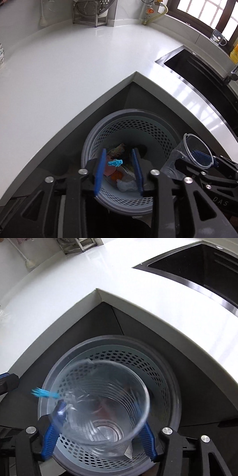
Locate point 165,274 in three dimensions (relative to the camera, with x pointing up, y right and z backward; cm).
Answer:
(15.5, 9.2, -21.4)

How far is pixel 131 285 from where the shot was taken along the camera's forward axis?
218 millimetres

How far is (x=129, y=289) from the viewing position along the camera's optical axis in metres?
0.212

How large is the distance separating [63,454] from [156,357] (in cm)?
23.7

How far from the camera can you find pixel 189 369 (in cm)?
20.2

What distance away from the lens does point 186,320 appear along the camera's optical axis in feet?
0.504

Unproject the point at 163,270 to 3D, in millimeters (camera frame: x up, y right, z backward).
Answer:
(170, 92, -222)

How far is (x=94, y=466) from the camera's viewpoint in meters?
0.185

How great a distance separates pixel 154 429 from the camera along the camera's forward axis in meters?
0.081

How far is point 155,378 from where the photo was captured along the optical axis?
0.266 m

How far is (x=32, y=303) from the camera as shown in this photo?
1.069ft

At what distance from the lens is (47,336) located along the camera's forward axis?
0.236 meters

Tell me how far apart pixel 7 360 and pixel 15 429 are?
0.982 ft

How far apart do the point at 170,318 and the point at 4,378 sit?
0.690 feet

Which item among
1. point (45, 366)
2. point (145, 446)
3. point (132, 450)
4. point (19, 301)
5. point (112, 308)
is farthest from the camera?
point (19, 301)

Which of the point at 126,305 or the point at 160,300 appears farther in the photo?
the point at 126,305

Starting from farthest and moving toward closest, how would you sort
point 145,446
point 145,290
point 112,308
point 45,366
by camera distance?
1. point 112,308
2. point 45,366
3. point 145,290
4. point 145,446

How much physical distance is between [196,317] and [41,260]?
776 mm

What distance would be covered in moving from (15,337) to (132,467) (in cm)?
36.7

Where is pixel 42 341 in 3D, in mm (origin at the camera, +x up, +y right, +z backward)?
(33, -145, -235)

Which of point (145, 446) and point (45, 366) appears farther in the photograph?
point (45, 366)

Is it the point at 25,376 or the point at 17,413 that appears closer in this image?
the point at 25,376

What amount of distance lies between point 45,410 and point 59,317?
189 millimetres
